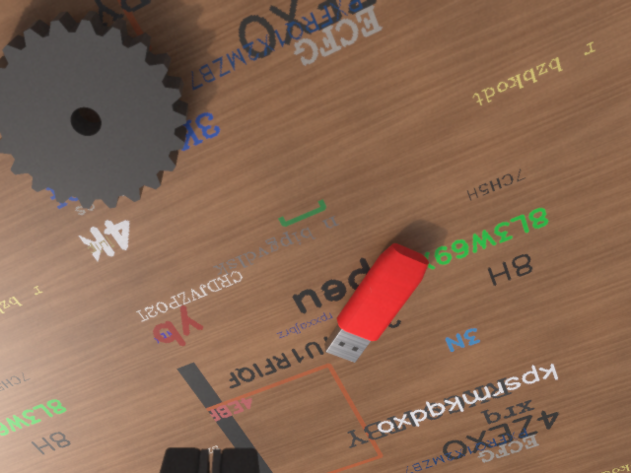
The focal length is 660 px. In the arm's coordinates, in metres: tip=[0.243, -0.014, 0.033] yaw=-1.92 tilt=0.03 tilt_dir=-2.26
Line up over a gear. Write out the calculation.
Gear: pixel (101, 84)
Spot straight below the gripper: (221, 235)
Gap right in the picture ~ -0.030 m
Gap up in the picture ~ 0.053 m
Picture right, in the arm's axes = (cos(yaw), sin(yaw)) = (cos(-1.92), sin(-1.92)) = (-0.342, -0.940)
Picture up, in the arm's axes = (-sin(yaw), cos(yaw)) = (0.940, -0.342)
Move = gap right * picture right + gap up * picture up = -0.030 * (-0.342, -0.940) + 0.053 * (0.940, -0.342) = (0.060, 0.010) m
New position = tip + move = (0.243, -0.014) + (0.060, 0.010) = (0.303, -0.004) m
Length of the move = sqrt(0.060**2 + 0.010**2) = 0.061 m
Already lined up (within 0.02 m)? 0.061 >= 0.02, so no
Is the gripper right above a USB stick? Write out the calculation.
USB stick: pixel (377, 301)
Spot straight below the gripper: (221, 235)
Gap right in the picture ~ 0.050 m
Gap up in the picture ~ -0.021 m
Picture right, in the arm's axes = (cos(yaw), sin(yaw)) = (cos(-1.92), sin(-1.92)) = (-0.342, -0.940)
Picture up, in the arm's axes = (-sin(yaw), cos(yaw)) = (0.940, -0.342)
Move = gap right * picture right + gap up * picture up = 0.050 * (-0.342, -0.940) + (-0.021) * (0.940, -0.342) = (-0.037, -0.040) m
New position = tip + move = (0.243, -0.014) + (-0.037, -0.040) = (0.206, -0.054) m
Length of the move = sqrt((-0.037)**2 + (-0.040)**2) = 0.054 m
Lined up (within 0.02 m)? 0.054 >= 0.02, so no
